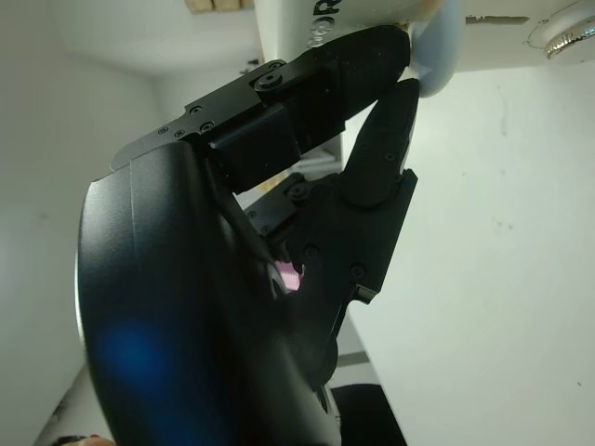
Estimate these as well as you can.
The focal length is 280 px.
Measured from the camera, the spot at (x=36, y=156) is 269 centimetres away.
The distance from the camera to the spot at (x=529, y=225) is 20 centimetres.
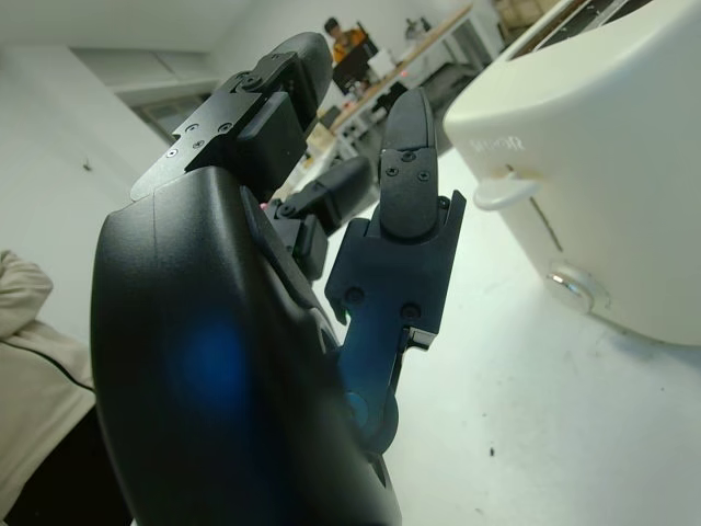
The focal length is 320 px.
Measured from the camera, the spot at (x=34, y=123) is 248 centimetres away.
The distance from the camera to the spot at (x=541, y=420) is 21 centimetres.
